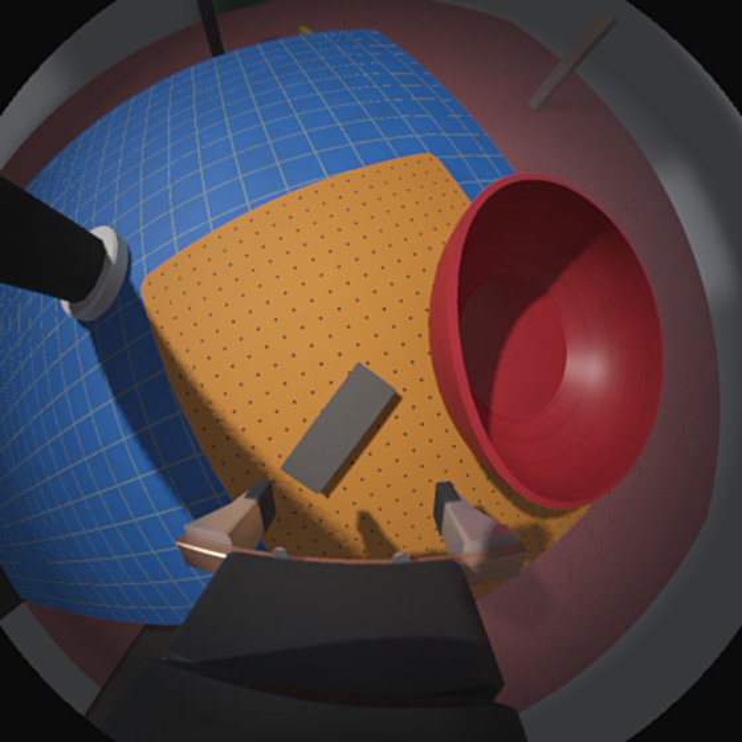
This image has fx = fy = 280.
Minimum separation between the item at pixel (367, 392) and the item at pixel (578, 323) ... 1.3 inches
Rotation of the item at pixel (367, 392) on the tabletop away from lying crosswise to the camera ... 53°
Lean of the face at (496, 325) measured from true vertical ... 90°
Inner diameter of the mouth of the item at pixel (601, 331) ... 7.8 inches
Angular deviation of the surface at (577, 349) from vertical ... 48°
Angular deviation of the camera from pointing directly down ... 8°
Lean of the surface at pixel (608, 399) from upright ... 26°
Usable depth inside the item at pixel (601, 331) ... 3.3 inches
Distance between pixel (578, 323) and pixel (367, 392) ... 7.9 inches
